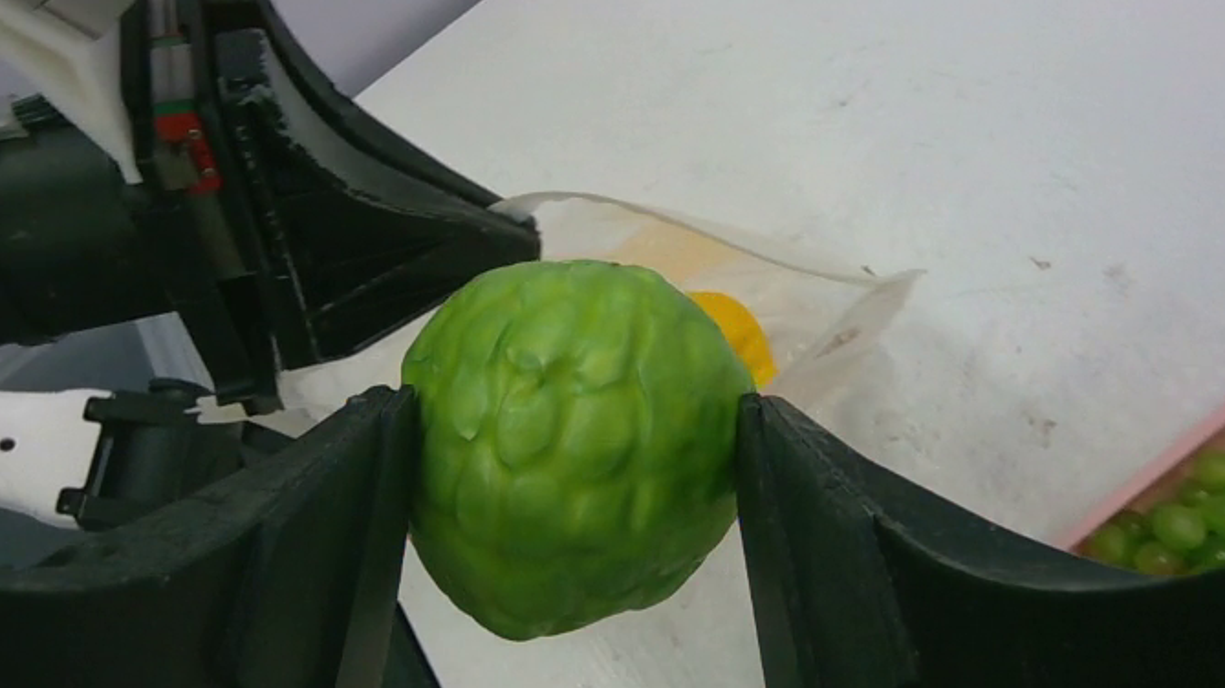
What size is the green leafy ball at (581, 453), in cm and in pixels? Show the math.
Real size: about 6.2 cm
Edge pixels: (570, 262), (591, 623)
Size in pixels = sqrt((591 - 570)^2 + (623 - 262)^2) = 362 px
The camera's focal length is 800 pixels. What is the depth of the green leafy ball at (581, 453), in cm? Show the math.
Depth = focal length * real size / size in pixels = 800 * 6.2 / 362 = 13.7 cm
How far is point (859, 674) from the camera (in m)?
0.082
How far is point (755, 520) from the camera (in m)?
0.128
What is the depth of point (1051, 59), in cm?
49.3
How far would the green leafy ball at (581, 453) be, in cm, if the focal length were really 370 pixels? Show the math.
Depth = focal length * real size / size in pixels = 370 * 6.2 / 362 = 6.3 cm
